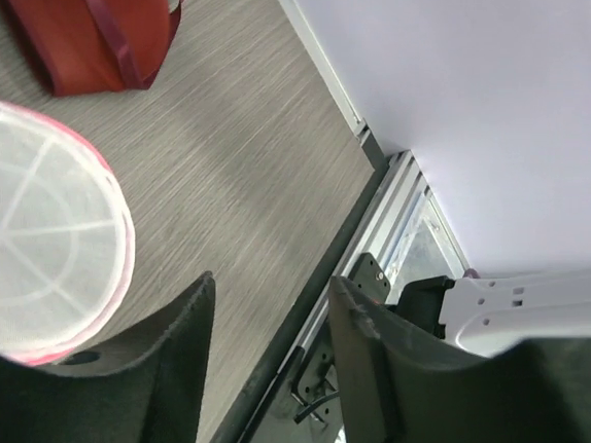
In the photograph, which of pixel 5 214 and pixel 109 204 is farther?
pixel 109 204

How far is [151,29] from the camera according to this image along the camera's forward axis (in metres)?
0.29

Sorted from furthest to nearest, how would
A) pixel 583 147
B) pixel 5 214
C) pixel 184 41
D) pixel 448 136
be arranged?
pixel 448 136 > pixel 583 147 > pixel 184 41 > pixel 5 214

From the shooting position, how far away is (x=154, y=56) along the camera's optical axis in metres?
0.30

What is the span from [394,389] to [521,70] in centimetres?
53.8

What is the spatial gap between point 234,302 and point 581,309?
10.34 inches

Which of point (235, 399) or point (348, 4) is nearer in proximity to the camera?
point (235, 399)

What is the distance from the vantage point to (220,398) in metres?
0.34

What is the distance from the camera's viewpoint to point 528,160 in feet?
1.84

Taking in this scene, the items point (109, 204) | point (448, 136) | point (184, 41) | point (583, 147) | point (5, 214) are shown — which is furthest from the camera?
point (448, 136)

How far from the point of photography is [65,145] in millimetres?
273

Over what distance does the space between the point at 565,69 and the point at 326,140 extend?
28.0 centimetres

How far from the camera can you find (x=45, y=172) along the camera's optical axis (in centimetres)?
26.3

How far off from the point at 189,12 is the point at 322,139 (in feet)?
0.65

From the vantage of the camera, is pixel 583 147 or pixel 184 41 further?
pixel 583 147

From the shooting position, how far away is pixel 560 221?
600 millimetres

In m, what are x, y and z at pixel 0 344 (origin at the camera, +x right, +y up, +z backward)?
(-0.155, -0.065, -0.204)

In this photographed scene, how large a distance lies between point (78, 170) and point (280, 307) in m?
0.22

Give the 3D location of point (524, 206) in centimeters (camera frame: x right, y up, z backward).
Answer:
(34.3, 2.3, -61.1)

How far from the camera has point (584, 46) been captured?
0.45 metres

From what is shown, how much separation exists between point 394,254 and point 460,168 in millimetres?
180

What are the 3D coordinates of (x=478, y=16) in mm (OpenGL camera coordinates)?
(210, 236, -472)

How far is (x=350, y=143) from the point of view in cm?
52.9
